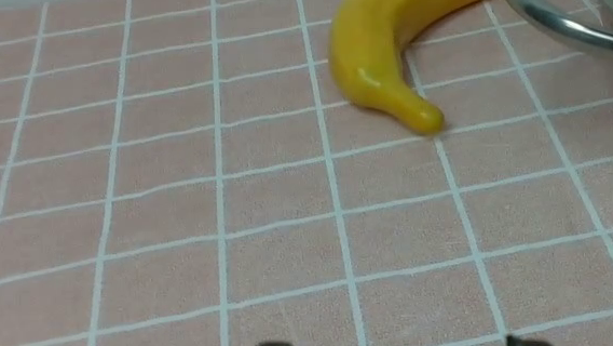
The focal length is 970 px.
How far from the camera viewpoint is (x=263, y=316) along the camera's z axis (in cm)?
33.4

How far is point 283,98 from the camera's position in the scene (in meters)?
0.438

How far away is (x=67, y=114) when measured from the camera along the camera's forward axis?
1.501 feet

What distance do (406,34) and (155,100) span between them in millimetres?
119

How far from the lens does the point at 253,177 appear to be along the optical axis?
1.300ft

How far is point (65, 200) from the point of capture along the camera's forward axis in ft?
1.330

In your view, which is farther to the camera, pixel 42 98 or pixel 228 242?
pixel 42 98

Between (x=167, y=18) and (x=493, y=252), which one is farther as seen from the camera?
(x=167, y=18)

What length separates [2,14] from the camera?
54.8 centimetres

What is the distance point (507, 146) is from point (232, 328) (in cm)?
13.3

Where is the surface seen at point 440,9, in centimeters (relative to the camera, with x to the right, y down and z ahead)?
(6.4, -7.8, 46.2)

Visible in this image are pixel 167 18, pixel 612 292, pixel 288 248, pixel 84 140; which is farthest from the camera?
pixel 167 18

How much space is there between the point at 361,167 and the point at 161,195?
0.266ft

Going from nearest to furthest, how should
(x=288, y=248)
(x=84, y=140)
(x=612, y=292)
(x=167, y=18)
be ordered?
(x=612, y=292) < (x=288, y=248) < (x=84, y=140) < (x=167, y=18)

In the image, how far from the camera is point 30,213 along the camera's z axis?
0.403 meters

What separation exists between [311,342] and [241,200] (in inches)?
3.28

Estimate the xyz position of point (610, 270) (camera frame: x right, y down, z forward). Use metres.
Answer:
(0.102, 0.033, 0.323)

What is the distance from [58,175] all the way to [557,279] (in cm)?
21.4

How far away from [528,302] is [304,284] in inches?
3.07

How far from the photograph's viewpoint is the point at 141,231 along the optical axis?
1.254 feet

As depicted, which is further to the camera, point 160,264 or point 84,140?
point 84,140

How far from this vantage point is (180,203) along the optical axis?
0.392m

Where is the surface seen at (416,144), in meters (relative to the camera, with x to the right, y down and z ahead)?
(0.045, -0.012, 0.396)
